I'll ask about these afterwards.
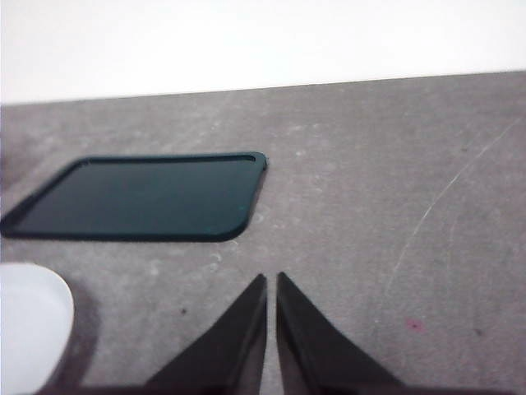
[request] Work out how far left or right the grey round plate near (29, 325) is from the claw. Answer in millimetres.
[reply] Left: 174 mm.
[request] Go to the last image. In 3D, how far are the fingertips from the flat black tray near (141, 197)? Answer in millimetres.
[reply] 316 mm.
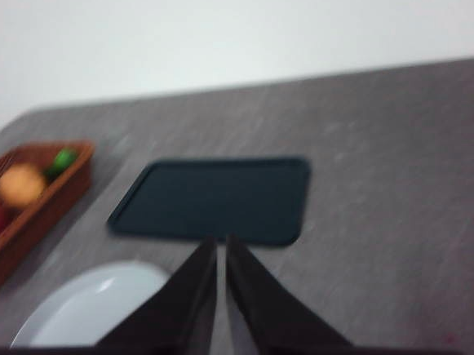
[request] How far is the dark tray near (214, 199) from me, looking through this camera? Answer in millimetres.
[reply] 498 mm.
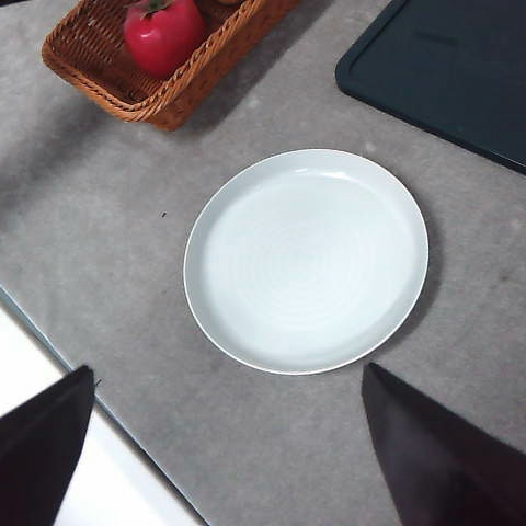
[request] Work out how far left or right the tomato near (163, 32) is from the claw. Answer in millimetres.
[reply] Left: 59 mm.
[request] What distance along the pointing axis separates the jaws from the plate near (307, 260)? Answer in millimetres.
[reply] 252 mm.
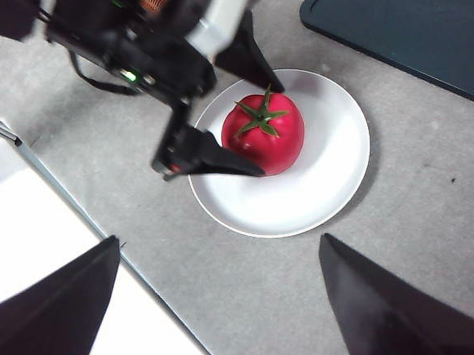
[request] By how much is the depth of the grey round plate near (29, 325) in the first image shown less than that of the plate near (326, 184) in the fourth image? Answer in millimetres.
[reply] 82 mm.
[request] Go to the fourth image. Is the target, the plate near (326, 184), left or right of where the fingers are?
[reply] Right.
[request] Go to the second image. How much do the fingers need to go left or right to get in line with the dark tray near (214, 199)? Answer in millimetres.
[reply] Left: 7 mm.
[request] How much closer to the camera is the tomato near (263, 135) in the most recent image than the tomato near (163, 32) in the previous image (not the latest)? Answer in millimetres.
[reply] 124 mm.
